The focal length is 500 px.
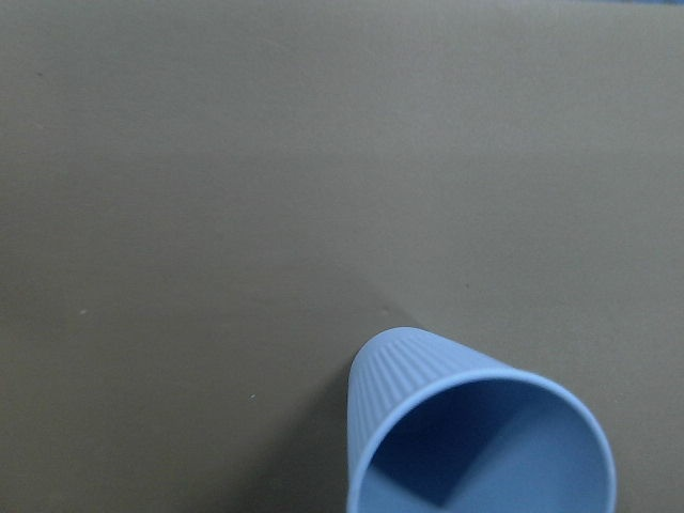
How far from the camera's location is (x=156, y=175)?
0.760ft

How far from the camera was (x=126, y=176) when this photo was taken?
0.756ft

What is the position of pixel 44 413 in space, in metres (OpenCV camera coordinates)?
(-0.141, 0.073, 0.235)

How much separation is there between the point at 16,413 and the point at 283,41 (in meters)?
0.216

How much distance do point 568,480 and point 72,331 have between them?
22.2cm

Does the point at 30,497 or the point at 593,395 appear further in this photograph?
the point at 593,395

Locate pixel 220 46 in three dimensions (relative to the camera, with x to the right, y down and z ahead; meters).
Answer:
(-0.056, -0.099, 0.230)

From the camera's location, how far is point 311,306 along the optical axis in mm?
245

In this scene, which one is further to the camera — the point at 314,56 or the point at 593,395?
the point at 593,395

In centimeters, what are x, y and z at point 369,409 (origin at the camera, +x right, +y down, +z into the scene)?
(1.0, 5.4, 17.7)

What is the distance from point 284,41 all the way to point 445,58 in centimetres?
7.8

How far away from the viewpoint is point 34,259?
0.750ft

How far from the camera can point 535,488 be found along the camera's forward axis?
0.191 meters

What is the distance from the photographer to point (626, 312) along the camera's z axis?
265 mm

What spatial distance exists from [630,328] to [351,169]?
6.77 inches

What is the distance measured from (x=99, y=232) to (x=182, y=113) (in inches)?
2.64

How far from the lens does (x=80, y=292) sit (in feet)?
0.762

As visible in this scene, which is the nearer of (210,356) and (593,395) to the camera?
(210,356)

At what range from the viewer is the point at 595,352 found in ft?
0.869

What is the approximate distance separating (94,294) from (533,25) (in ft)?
0.820

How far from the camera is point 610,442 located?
270mm
